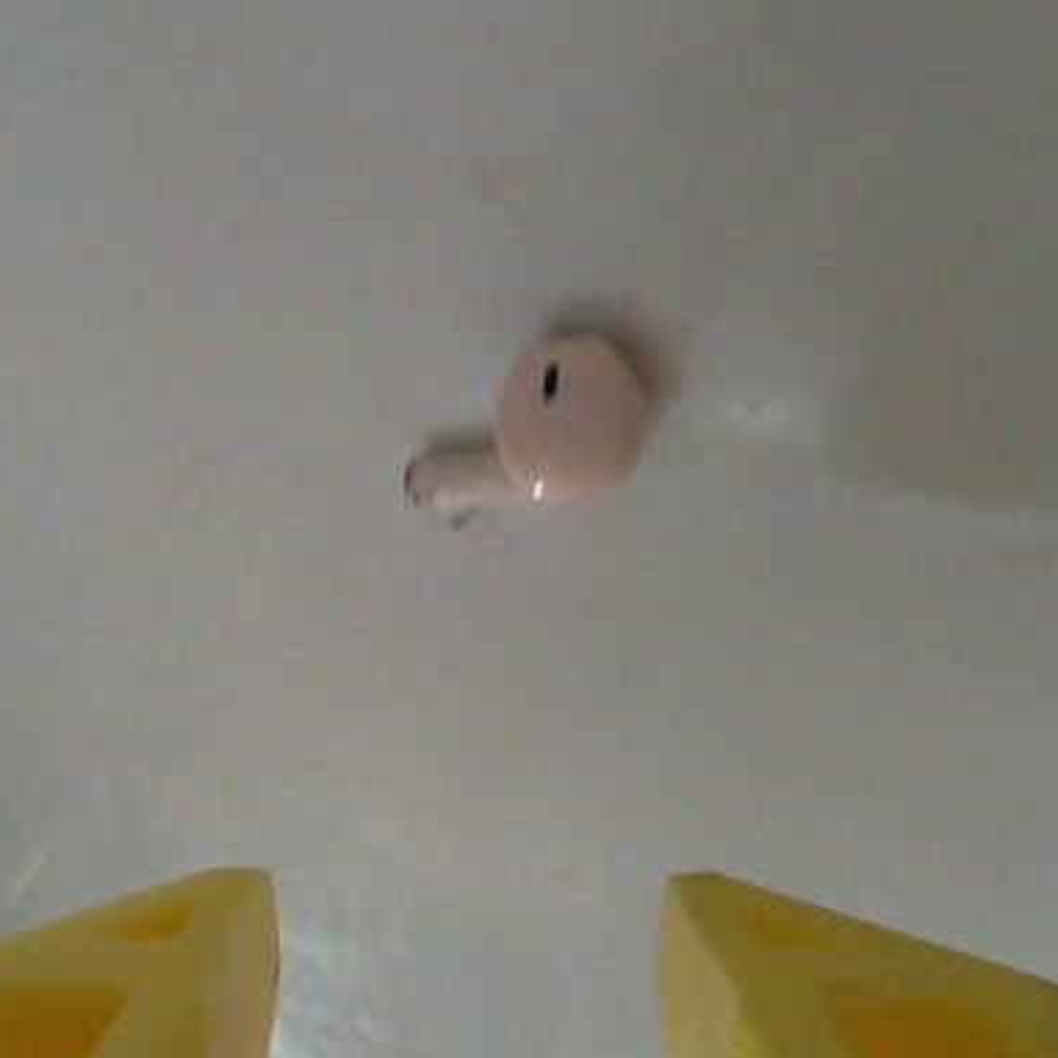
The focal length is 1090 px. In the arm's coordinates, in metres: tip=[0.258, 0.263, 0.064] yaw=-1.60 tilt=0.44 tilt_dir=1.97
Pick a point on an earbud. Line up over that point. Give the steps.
Earbud: at (566, 414)
Going straight down, the gripper lands at: (634, 585)
Error right in the image ≈ -0.008 m
Error up in the image ≈ 0.026 m
Image right, in the arm's axes = (cos(yaw), sin(yaw)) = (cos(-1.60), sin(-1.60)) = (-0.029, -1.000)
Image up, in the arm's axes = (-sin(yaw), cos(yaw)) = (1.000, -0.029)
Move = error right × image right + error up × image up = -0.008 × (-0.029, -1.000) + 0.026 × (1.000, -0.029) = (0.026, 0.007) m
Target = tip + move = (0.258, 0.263) + (0.026, 0.007) = (0.284, 0.270) m
Distance to move = √(0.026² + 0.007²) = 0.027 m
Lined up already (within 0.02 m)? 0.027 ≥ 0.02, so no
